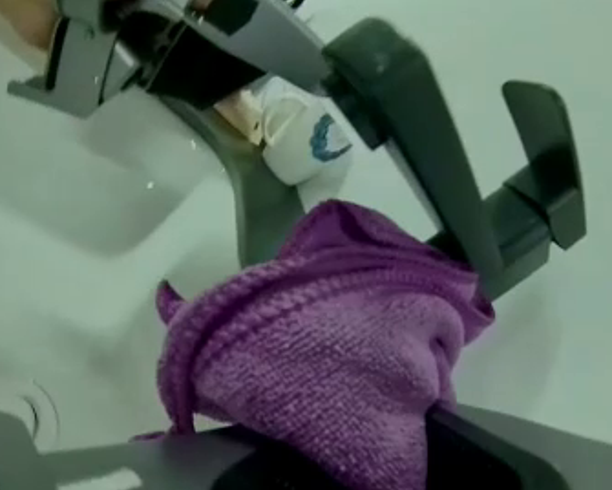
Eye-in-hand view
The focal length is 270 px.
- Estimate depth: pixel (463, 121). [centimetres]
- It's roughly 25.2 cm from the lens.
- Which object lies further away from the lens, pixel (437, 55) or pixel (253, 216)?
- The farther one is pixel (437, 55).
- Where along the depth axis is pixel (554, 373), counting from the camera in centimetres?
- The depth is 11.6 cm.
- Depth reading at pixel (561, 176) in centimetres?
- It's about 9.0 cm away.
